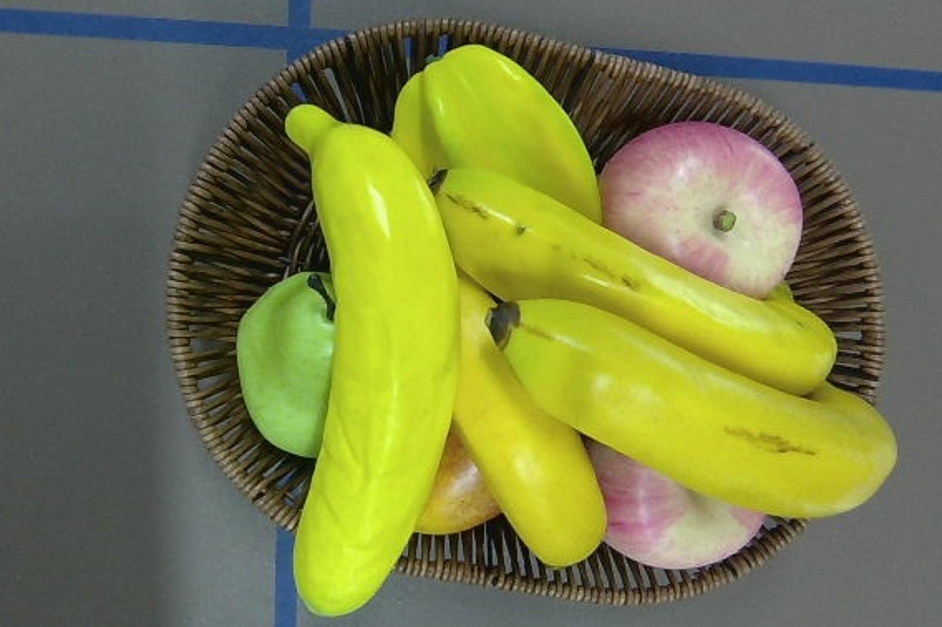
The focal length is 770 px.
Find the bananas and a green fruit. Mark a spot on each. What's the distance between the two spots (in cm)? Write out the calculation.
Bananas: at (380, 352), depth ≈ 24.4 cm
Green fruit: at (282, 387), depth ≈ 28.2 cm
Difference in the image plane ≈ 4.0 cm
Depth difference = 28.2 − 24.4 = 3.8 cm
Straight-line distance = √(difference in the image plane² + depth difference²) = √(4.0² + 3.8²) = 5.5 cm
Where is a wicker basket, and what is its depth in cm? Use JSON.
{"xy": [214, 252], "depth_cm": 31.7}
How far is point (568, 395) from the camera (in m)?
0.242
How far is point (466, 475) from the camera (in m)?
0.302
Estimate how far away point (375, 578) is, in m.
0.279
